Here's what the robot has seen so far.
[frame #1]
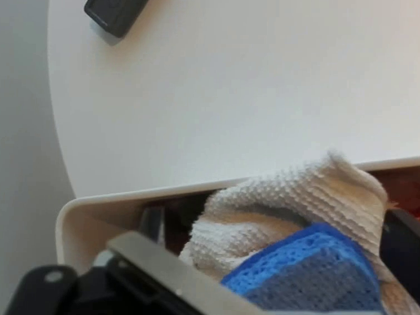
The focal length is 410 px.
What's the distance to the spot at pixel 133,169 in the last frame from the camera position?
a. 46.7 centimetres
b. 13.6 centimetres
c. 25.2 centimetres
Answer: a.
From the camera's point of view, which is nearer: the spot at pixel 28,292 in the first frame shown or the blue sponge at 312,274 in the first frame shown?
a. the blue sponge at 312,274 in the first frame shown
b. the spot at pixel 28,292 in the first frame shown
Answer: b.
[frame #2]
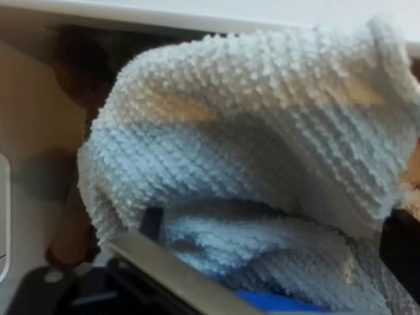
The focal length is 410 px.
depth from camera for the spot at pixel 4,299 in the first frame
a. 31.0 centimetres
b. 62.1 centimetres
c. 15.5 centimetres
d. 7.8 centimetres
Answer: b.
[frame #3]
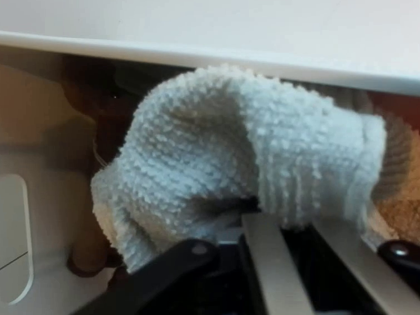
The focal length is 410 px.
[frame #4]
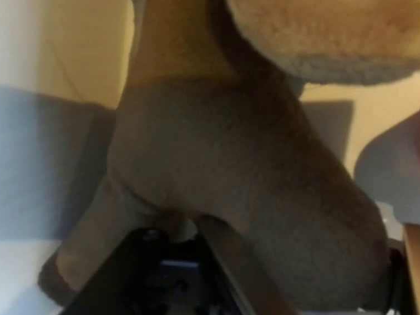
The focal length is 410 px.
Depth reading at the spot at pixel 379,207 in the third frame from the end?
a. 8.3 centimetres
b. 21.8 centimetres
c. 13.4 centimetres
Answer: c.
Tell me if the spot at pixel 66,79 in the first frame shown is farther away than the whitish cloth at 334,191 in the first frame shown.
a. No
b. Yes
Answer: b.
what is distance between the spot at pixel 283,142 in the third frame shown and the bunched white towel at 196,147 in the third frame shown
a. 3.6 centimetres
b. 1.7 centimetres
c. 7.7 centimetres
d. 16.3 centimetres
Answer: a.
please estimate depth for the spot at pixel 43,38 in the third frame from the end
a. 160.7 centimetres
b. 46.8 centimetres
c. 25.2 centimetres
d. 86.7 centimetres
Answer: c.
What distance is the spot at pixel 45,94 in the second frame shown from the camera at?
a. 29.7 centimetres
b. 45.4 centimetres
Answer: a.
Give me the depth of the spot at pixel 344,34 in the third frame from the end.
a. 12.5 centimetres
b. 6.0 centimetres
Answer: a.
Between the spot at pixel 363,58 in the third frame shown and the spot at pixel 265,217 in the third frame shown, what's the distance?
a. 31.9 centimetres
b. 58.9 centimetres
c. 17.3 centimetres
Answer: c.
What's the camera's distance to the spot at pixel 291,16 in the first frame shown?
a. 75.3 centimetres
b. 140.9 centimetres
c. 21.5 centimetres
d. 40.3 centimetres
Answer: d.
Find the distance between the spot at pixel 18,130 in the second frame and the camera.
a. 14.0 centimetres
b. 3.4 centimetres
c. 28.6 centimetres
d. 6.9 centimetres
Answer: c.
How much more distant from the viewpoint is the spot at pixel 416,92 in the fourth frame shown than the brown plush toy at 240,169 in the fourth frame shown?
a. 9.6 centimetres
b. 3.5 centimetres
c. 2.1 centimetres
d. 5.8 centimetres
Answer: b.
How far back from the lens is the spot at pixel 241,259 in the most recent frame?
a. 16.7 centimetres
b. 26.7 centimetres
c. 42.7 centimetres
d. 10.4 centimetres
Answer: d.
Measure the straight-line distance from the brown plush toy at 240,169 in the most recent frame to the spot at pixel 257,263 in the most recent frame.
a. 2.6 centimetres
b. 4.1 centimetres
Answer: a.
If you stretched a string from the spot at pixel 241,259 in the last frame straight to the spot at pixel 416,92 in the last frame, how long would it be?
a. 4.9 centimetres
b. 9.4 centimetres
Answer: b.
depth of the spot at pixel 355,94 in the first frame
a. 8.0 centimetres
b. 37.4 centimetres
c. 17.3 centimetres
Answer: b.
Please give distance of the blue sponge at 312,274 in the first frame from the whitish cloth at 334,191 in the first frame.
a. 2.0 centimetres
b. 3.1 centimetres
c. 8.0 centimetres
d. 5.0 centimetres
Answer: d.
